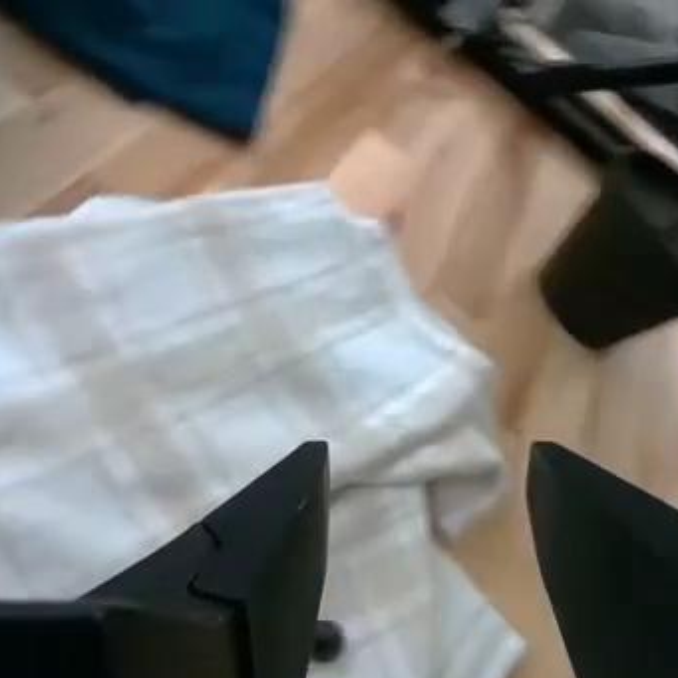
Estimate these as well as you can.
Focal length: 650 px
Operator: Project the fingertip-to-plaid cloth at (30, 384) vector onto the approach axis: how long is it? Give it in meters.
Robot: 0.110 metres
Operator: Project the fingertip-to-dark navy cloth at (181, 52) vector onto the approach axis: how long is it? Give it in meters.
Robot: 0.329 metres
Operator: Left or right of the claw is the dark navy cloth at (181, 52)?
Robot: left
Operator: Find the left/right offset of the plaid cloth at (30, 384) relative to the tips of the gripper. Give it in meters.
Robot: left by 0.133 metres
